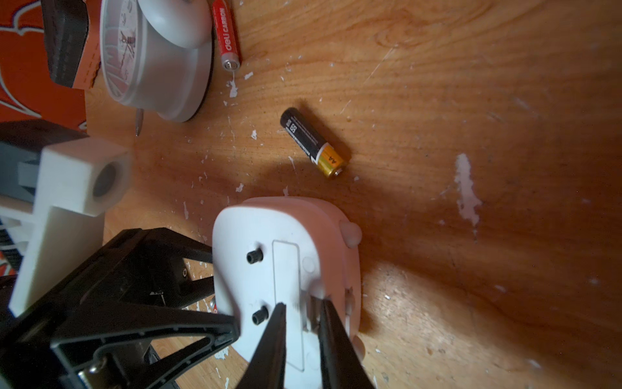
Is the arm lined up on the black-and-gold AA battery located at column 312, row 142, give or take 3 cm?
No

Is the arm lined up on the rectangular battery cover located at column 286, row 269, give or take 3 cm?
Yes

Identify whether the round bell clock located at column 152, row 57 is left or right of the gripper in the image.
left

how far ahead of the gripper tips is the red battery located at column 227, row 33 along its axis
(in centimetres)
13.5

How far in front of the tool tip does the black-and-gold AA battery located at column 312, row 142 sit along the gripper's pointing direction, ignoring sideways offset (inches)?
2.3

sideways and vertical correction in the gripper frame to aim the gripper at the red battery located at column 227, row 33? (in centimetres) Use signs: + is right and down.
(-6.0, -11.3)

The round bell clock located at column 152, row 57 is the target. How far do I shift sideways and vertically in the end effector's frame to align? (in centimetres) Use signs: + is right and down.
(-11.7, -9.8)

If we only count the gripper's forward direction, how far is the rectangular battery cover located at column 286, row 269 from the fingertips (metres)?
0.014

